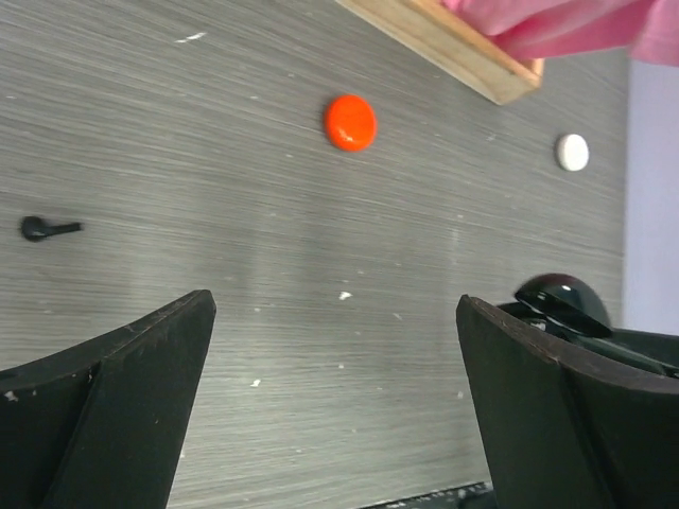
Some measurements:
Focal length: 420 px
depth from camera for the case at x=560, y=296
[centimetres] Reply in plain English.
From the viewpoint of this photo, the case at x=560, y=296 is 16.9 centimeters away.

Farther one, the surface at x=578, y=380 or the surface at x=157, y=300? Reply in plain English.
Between the surface at x=578, y=380 and the surface at x=157, y=300, the greater distance from the camera belongs to the surface at x=157, y=300.

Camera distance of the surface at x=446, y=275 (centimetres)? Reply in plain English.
The range from the camera to the surface at x=446, y=275 is 44.1 centimeters.

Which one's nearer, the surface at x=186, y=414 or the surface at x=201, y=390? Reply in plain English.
Between the surface at x=186, y=414 and the surface at x=201, y=390, the one that comes first in depth is the surface at x=186, y=414.

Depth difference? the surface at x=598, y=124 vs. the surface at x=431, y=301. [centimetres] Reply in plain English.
Seen from the camera, the surface at x=598, y=124 lies further off than the surface at x=431, y=301 by about 19.2 centimeters.

